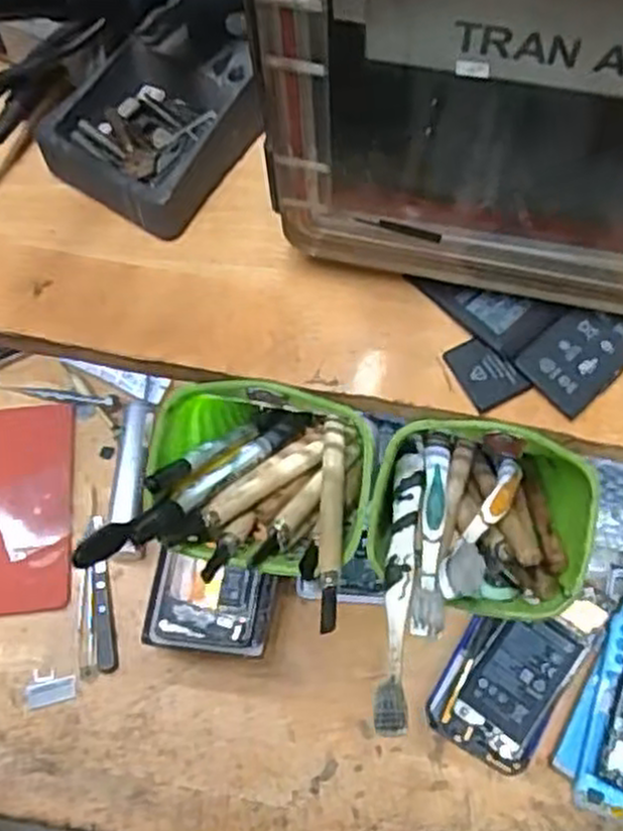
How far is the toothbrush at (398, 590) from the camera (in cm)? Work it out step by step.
Edges: (407, 452), (389, 735)
Real span across the view ≈ 13.3 cm
Span in the image = √((407 − 389)² + (735 − 452)²) = 284 px
Focal length ≈ 790 px
Distance from the camera = focal length × real span ÷ span in the image = 790 × 13.3 ÷ 284 = 37.0 cm
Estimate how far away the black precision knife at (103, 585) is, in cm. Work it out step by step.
Edges: (92, 515), (107, 674)
Real span across the view ≈ 14.5 cm
Span in the image = √((107 − 92)² + (674 − 515)²) = 160 px
Distance from the camera = focal length × real span ÷ span in the image = 790 × 14.5 ÷ 160 = 71.6 cm
